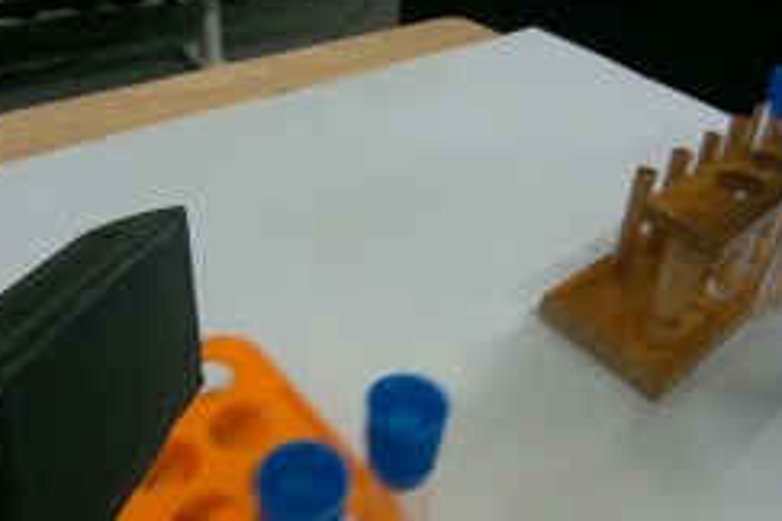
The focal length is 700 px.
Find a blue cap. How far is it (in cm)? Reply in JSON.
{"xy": [410, 406], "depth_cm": 13.6}
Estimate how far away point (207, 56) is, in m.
1.830
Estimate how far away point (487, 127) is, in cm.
48.6
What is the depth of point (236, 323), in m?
0.306
